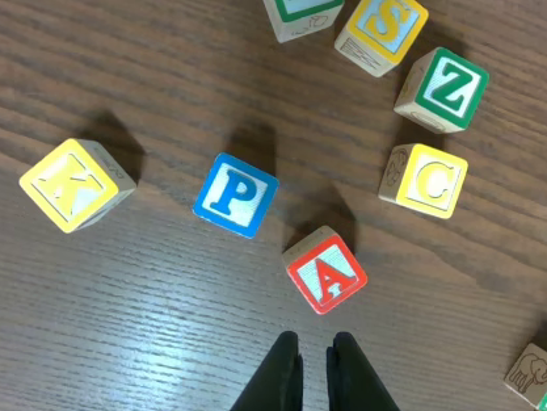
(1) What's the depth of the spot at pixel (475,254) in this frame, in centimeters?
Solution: 23.4 centimeters.
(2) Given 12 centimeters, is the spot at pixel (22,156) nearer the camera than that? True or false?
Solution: False.
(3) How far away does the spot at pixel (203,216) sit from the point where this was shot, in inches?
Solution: 7.6 inches.
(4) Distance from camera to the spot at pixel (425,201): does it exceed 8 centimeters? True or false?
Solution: True.
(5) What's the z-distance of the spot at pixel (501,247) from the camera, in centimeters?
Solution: 23.4 centimeters.
